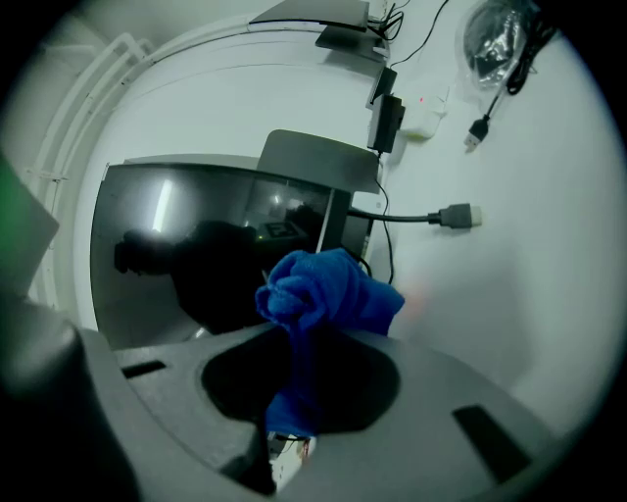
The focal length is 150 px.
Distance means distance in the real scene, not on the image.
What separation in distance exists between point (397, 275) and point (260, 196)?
0.613 feet

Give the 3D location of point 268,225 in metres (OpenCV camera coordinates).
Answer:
(-0.031, -0.019, 0.118)

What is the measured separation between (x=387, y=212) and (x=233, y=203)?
9.27 inches

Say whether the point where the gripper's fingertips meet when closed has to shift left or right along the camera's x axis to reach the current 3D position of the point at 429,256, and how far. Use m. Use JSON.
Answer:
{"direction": "right", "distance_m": 0.135}

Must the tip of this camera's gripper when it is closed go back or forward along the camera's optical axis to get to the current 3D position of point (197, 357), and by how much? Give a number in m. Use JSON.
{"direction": "back", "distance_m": 0.057}

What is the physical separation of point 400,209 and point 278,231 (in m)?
0.18

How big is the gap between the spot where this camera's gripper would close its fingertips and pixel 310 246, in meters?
0.06

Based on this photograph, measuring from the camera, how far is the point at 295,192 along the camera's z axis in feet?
0.38

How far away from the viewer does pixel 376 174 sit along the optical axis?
26.6cm

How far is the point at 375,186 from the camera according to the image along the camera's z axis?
0.876 feet

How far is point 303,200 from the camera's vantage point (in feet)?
0.38

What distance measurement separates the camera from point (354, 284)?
102 mm

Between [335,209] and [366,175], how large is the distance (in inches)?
8.45

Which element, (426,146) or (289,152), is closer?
(426,146)

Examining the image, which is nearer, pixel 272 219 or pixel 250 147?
pixel 272 219

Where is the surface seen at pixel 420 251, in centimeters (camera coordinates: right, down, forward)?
(12.8, 0.3, 14.2)

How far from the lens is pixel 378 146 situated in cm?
19.2

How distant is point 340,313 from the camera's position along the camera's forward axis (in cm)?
9.7

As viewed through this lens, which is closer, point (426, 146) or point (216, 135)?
point (426, 146)

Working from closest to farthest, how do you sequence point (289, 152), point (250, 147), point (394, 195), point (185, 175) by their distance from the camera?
point (185, 175) < point (394, 195) < point (289, 152) < point (250, 147)

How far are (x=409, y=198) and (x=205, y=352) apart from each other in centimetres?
24.7

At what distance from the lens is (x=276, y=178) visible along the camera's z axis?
0.381ft

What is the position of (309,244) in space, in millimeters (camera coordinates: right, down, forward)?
(2, -3, 119)

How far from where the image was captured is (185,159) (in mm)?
383

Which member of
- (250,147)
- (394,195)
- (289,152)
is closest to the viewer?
(394,195)

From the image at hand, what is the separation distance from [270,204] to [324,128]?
0.39 m

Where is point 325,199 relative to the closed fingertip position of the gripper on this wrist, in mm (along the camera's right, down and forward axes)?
(23, -93, 10)
